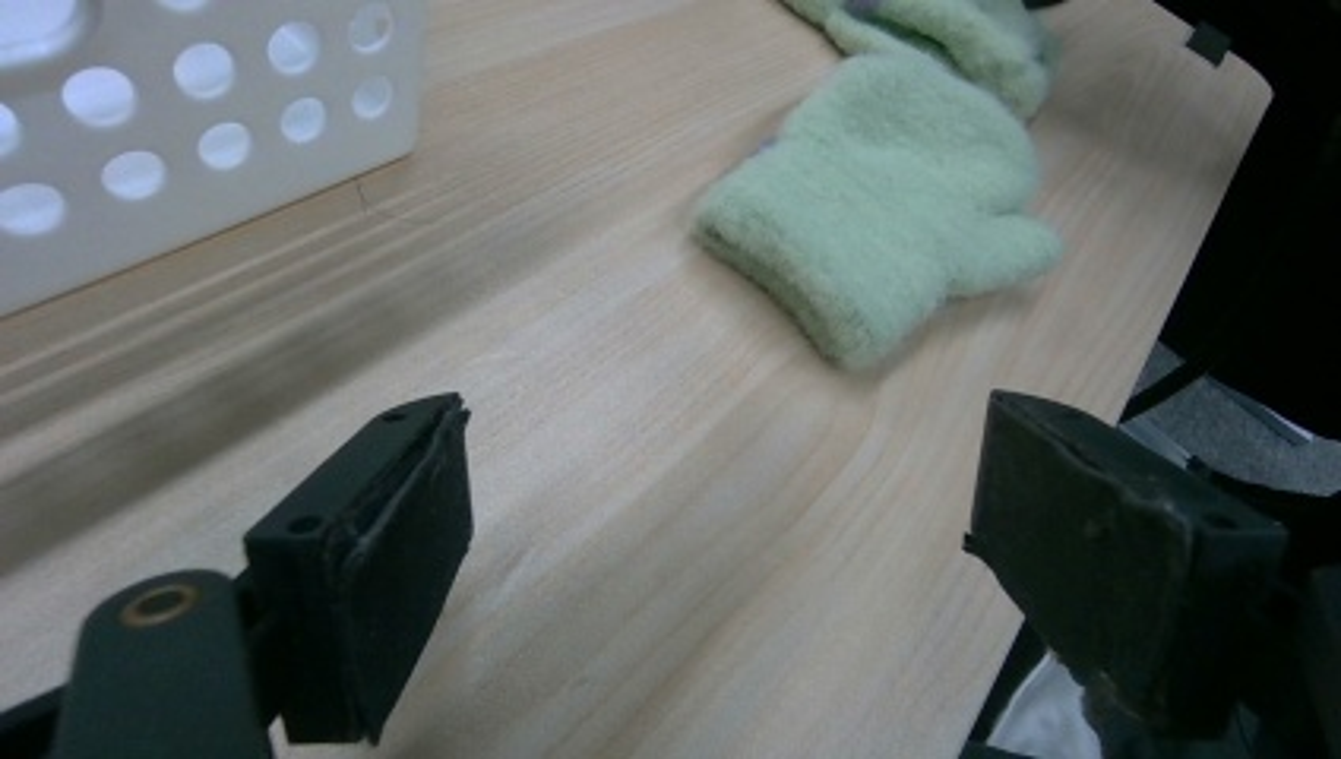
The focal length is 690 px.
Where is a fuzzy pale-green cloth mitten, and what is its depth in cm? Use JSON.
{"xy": [868, 216], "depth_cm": 17.8}
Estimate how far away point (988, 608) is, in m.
0.144
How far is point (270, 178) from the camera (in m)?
0.134
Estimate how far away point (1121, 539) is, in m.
0.068
